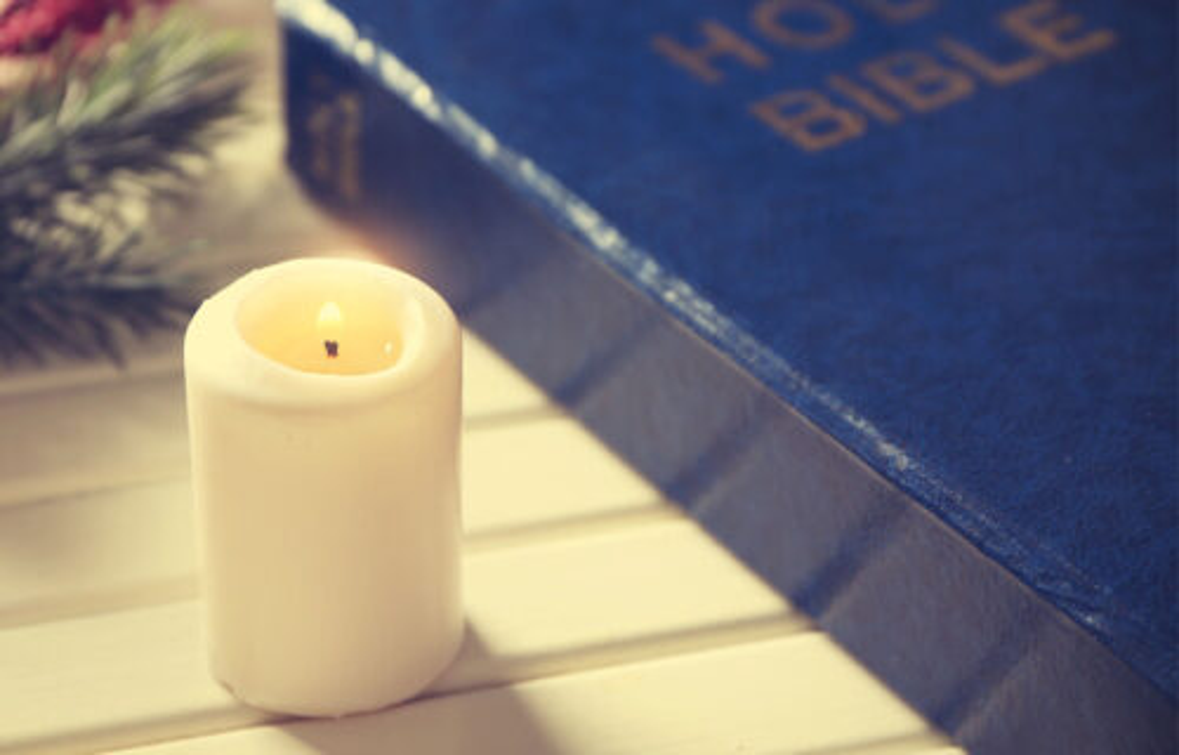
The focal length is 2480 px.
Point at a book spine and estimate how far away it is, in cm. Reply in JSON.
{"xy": [324, 119], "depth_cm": 53.2}
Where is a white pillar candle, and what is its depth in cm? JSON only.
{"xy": [326, 482], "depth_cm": 40.0}
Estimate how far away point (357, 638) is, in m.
0.417
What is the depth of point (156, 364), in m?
0.498
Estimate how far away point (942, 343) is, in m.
0.444
